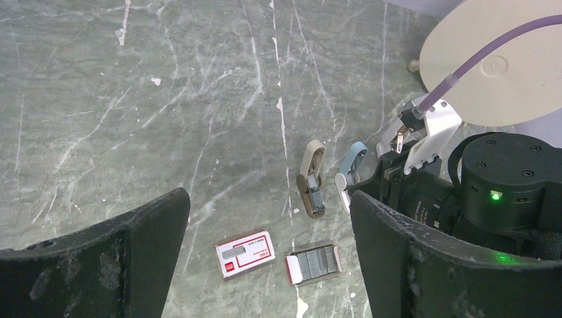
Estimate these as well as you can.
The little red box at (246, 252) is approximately 0.04 metres in width.
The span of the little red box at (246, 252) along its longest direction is 0.07 metres.
